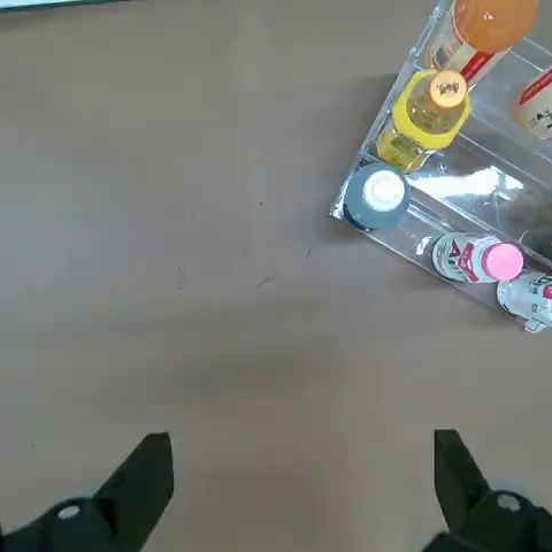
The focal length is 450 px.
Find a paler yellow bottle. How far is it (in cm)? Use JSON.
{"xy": [430, 112], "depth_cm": 35.4}
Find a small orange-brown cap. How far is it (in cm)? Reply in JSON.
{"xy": [449, 86], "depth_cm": 33.6}
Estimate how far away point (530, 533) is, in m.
0.087
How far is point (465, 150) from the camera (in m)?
0.578
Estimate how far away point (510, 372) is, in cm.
67.1
